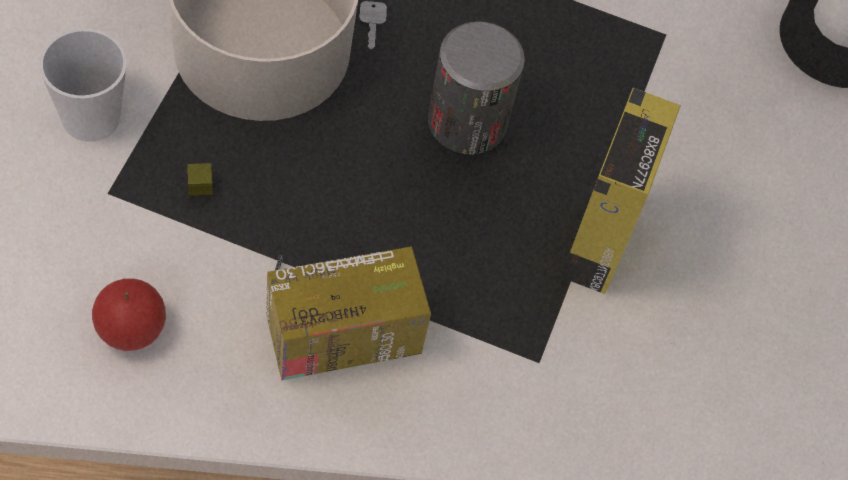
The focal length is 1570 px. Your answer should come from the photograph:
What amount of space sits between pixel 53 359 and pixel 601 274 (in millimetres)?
468

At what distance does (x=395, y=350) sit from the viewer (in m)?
1.314

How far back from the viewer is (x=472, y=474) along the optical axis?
1.285 meters

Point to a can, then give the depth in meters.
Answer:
(475, 87), 1.346 meters

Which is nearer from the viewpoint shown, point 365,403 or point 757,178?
point 365,403

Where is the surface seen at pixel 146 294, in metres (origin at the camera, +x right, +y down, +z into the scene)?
(-0.226, 0.044, 1.279)

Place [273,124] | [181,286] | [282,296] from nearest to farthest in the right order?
[282,296] < [181,286] < [273,124]

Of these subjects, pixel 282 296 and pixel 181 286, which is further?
pixel 181 286

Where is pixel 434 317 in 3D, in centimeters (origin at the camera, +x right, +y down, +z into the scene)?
(0.9, 6.7, 135.3)

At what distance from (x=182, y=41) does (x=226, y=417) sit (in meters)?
0.340

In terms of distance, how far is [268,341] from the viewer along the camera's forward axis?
132.6 centimetres

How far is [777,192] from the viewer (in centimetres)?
145.5

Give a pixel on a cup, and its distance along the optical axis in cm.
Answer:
[85,74], 140.4 cm

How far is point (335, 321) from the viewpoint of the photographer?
1.255m

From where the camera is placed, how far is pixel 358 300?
4.157ft

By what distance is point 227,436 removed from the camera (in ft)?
4.199

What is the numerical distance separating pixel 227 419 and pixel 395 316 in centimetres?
16.4

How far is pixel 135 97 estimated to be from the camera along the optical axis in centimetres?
143.4

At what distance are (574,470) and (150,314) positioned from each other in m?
0.371
